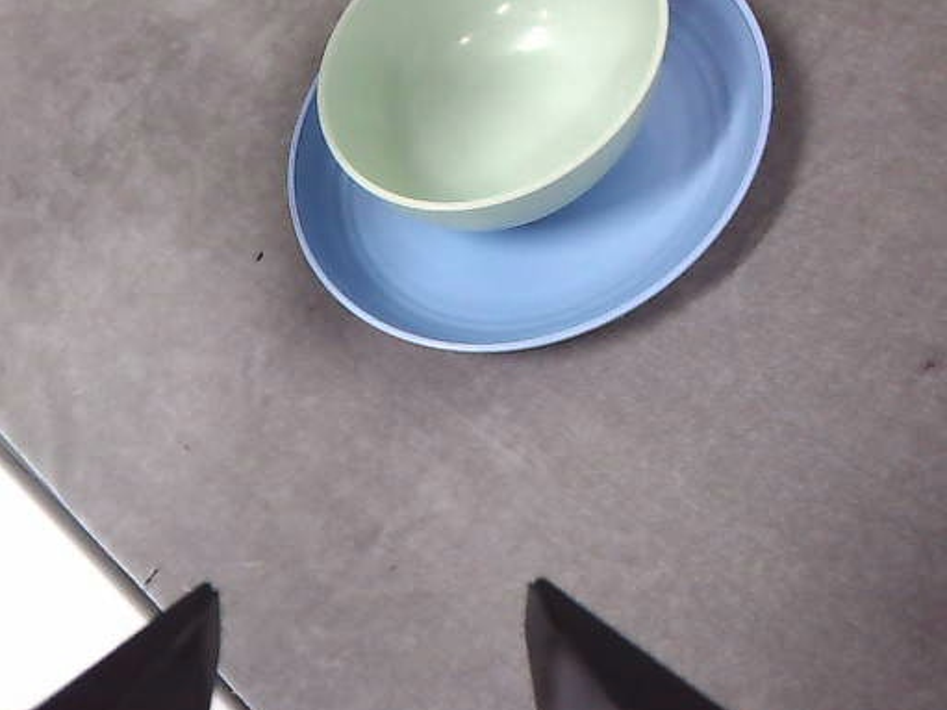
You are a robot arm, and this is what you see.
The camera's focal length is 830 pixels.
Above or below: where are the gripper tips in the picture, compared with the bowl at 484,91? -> below
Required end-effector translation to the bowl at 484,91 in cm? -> right: 5.2 cm, up: 6.9 cm, forward: 30.2 cm
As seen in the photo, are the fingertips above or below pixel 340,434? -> below
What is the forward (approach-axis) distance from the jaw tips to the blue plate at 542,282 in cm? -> around 23.7 cm
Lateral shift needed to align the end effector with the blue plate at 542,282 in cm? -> right: 7.1 cm
